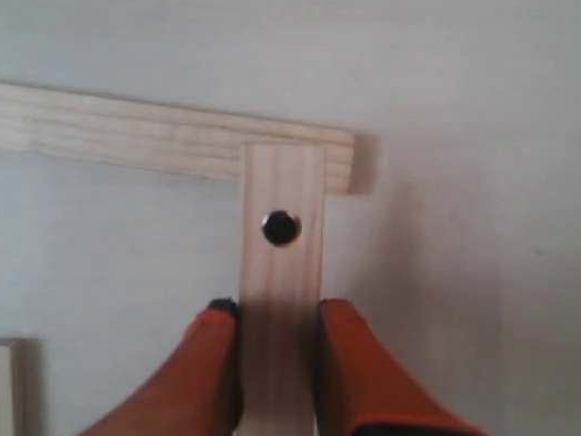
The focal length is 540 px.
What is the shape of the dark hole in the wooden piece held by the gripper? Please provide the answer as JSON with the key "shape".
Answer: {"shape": "round"}
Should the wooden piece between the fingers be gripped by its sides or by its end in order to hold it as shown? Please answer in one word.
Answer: Sides
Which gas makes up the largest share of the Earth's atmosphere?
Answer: Nitrogen gas
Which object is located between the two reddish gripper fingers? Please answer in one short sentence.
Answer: A light wooden stick is between the two gripper fingers.
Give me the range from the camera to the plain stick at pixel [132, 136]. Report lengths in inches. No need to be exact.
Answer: I'd estimate 6 inches.
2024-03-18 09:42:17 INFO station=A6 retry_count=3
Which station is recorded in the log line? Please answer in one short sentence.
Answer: The recorded station is A6.
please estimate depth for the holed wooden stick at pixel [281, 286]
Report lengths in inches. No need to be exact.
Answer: Maybe 4 inches.
